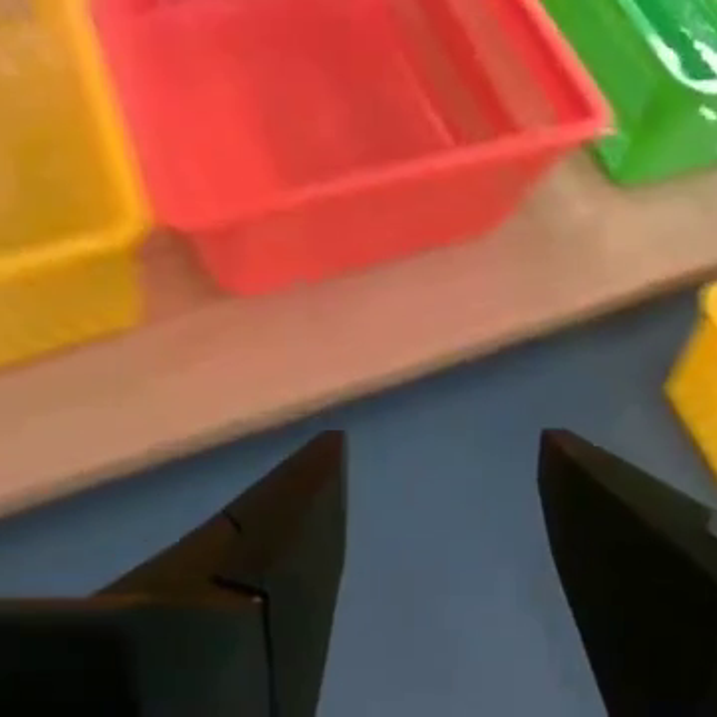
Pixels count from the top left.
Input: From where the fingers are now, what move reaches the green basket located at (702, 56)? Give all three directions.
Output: 11.7cm right / 8.0cm up / 20.5cm forward
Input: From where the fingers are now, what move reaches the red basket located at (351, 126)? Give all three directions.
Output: 2.9cm left / 5.2cm up / 16.2cm forward
